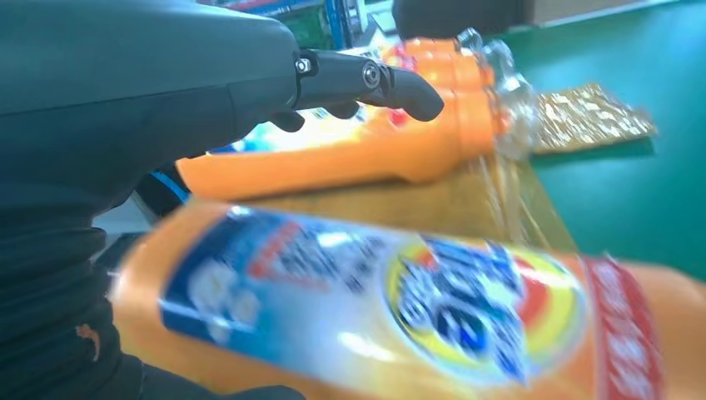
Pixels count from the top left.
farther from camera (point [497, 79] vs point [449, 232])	Point [497, 79].
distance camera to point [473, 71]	36.6 centimeters.
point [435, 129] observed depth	27.4 centimeters.
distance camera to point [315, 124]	29.1 centimeters.
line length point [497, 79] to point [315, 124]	20.3 centimeters.
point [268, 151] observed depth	29.4 centimeters.
